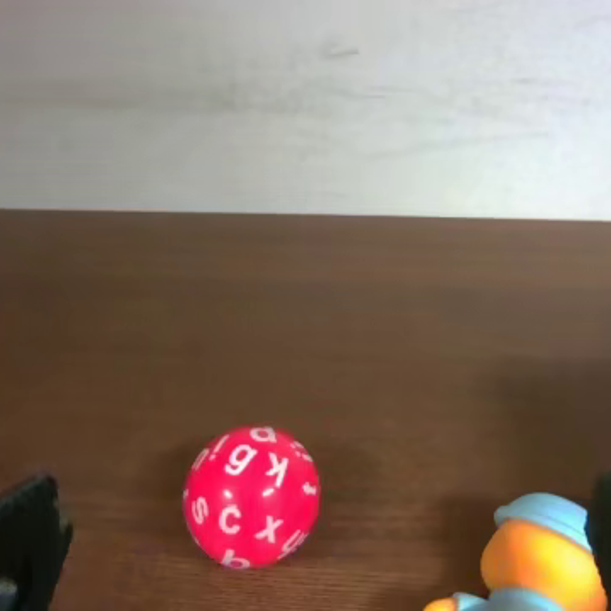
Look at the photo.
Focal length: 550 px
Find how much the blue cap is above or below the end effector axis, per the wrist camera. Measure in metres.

0.110 metres down

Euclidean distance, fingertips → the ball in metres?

approx. 0.153 metres

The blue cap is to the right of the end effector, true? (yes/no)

yes

